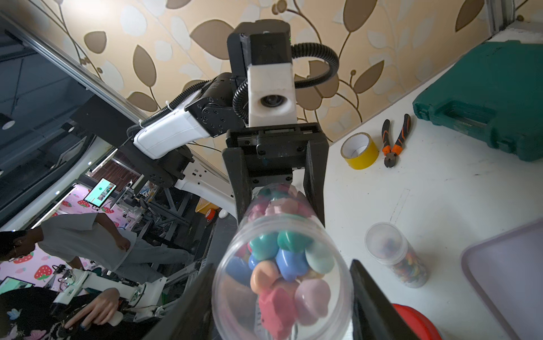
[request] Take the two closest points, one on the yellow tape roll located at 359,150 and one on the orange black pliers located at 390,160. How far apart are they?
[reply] approximately 0.02 meters
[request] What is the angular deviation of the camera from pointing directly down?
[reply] approximately 62°
